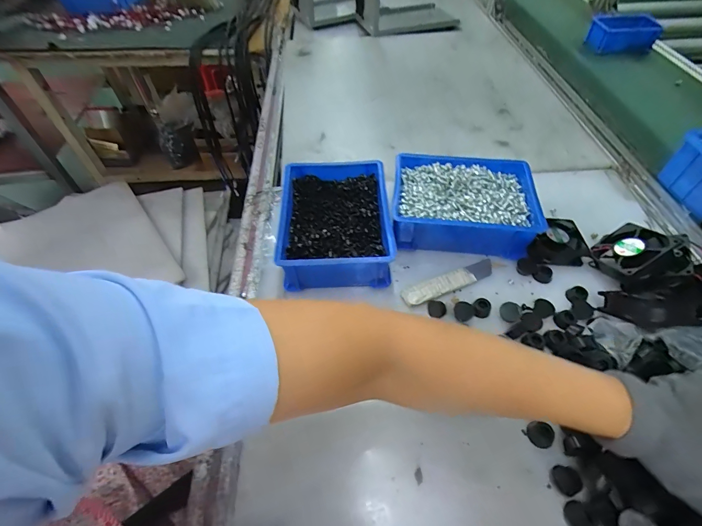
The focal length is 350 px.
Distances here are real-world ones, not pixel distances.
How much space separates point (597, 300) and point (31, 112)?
4.779 ft

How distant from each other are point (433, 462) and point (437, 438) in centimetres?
2.1

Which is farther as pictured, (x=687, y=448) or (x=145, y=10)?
(x=145, y=10)

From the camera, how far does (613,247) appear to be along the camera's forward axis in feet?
1.460

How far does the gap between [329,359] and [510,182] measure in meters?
0.415

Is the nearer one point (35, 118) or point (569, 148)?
point (569, 148)

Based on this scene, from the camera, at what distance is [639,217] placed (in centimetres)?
52.5

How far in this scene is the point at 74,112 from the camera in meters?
1.167

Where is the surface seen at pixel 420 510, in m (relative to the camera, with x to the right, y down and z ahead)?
(0.062, 0.222, 0.311)

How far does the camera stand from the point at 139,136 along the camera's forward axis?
1.183 metres

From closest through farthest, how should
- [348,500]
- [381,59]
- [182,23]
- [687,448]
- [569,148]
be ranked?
[687,448], [348,500], [569,148], [381,59], [182,23]

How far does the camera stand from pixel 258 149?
0.657 m

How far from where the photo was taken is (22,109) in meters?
1.014

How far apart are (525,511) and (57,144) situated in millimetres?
1472

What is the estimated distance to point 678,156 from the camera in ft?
1.739

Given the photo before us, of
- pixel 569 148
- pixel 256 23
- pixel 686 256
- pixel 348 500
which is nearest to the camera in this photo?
pixel 348 500

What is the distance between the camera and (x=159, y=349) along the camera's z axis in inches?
5.75

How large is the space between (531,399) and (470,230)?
0.238 m

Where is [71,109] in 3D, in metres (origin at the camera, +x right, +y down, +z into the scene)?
(-0.939, -0.517, 1.164)

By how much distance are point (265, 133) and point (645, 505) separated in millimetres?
736

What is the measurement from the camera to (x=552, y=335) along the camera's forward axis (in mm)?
401

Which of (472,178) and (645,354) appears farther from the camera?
(472,178)

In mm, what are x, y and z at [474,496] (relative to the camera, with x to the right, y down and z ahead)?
(113, 214, 317)
